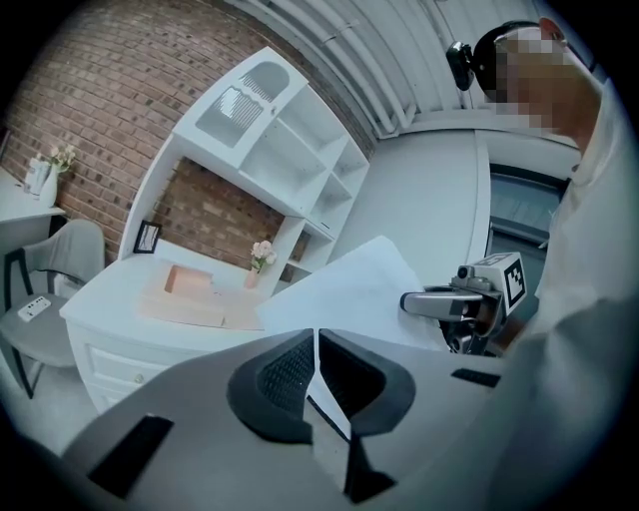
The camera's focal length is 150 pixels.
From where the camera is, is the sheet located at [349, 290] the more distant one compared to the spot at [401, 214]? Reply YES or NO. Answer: NO
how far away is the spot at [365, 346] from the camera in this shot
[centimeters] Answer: 7.1 cm
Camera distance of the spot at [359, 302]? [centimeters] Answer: 17.6 cm
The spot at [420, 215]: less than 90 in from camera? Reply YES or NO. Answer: YES
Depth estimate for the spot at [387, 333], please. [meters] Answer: 0.166 m
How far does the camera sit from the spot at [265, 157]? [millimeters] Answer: 791 mm
